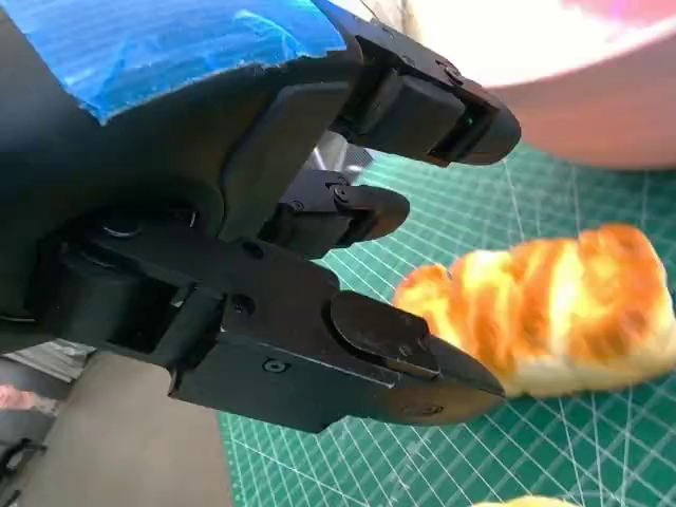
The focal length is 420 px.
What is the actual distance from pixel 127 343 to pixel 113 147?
31 millimetres

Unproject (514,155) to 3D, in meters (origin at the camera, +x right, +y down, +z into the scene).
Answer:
(0.120, -0.068, 0.277)

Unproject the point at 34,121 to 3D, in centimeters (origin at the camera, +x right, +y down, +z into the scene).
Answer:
(-3.5, -1.6, 4.7)

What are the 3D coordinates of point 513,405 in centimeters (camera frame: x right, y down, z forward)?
(7.5, 6.3, 17.4)

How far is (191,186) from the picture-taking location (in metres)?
0.065

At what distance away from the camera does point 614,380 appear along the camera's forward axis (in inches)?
5.62

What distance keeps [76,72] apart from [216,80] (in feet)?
0.054

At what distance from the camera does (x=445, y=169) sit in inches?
12.80

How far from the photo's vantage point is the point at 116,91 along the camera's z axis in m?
0.051

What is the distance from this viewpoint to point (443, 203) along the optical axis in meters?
0.298

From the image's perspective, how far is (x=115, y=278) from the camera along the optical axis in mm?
57

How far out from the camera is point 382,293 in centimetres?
27.9

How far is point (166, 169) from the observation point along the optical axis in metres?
0.060

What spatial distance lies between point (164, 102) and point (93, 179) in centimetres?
1.4

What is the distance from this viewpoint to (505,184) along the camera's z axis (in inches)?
10.47
